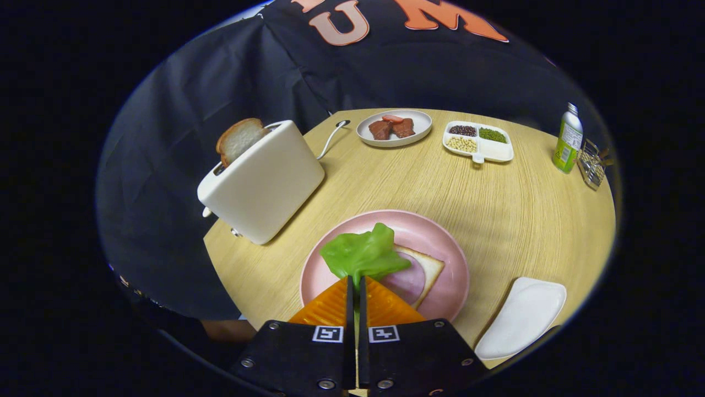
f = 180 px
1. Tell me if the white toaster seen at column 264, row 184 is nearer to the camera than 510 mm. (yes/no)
yes
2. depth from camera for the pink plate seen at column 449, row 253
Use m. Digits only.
0.18
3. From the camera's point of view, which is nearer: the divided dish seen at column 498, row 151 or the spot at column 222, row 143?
spot at column 222, row 143
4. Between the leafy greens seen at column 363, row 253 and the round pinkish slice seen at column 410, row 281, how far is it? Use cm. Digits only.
7
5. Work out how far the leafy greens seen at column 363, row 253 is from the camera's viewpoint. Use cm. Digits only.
15
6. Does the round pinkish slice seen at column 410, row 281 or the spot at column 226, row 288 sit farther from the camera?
spot at column 226, row 288
